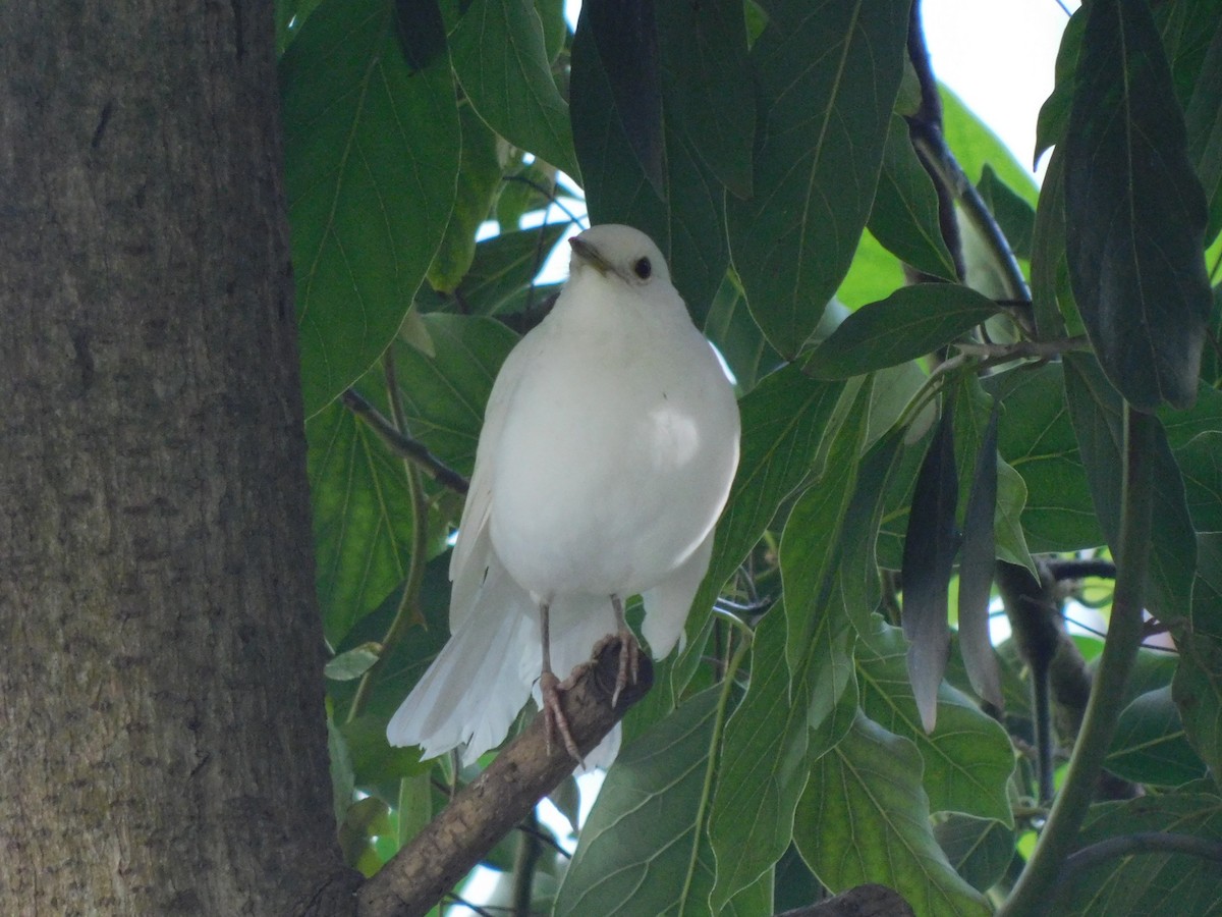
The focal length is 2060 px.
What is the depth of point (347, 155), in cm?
78.2
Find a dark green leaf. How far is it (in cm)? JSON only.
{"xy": [930, 567], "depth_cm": 75.3}
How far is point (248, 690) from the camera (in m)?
0.69
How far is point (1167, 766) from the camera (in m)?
0.95
